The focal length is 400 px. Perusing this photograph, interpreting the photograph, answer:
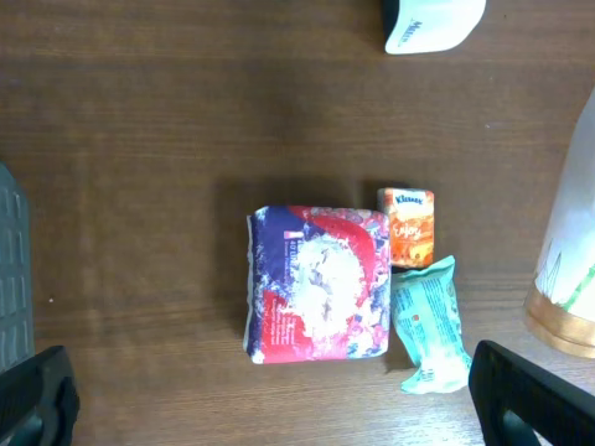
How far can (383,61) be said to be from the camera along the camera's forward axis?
43.7 centimetres

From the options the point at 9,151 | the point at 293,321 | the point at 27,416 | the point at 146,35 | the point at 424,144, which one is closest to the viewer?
the point at 27,416

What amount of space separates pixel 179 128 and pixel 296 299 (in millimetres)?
202

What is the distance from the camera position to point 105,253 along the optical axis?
0.368 meters

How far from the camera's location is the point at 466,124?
1.473 ft

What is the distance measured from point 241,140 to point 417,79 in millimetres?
204

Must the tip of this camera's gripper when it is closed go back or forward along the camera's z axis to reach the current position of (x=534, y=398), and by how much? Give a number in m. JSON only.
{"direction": "back", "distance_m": 0.021}

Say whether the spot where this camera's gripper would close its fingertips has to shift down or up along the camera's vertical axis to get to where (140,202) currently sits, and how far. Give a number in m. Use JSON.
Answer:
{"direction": "up", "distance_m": 0.053}

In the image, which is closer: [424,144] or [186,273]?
[186,273]

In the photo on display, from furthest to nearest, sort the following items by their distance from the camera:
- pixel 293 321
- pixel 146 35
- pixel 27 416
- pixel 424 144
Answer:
pixel 424 144
pixel 146 35
pixel 293 321
pixel 27 416

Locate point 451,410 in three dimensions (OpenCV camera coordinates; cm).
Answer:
(15.9, 19.4, 42.1)

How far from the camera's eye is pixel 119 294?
1.204ft

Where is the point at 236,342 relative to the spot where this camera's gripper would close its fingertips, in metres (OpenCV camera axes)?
(-0.053, 0.081, 0.289)

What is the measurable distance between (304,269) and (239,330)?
9.9 centimetres

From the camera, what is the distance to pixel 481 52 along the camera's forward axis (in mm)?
460

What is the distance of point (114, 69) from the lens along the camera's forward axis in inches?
15.05

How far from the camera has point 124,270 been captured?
1.212 feet

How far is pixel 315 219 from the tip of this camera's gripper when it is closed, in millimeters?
259

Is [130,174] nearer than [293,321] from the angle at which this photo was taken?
No

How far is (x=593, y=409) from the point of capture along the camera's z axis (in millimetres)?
68

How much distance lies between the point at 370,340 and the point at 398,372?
88 millimetres

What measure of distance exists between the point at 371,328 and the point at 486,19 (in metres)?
0.374

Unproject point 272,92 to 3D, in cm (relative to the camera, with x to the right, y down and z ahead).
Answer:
(-2.6, -13.3, 41.1)

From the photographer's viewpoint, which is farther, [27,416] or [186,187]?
[186,187]

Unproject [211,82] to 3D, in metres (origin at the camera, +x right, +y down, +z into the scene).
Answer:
(-0.087, -0.141, 0.399)

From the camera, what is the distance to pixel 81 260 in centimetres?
36.3

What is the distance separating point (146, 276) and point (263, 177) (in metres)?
0.147
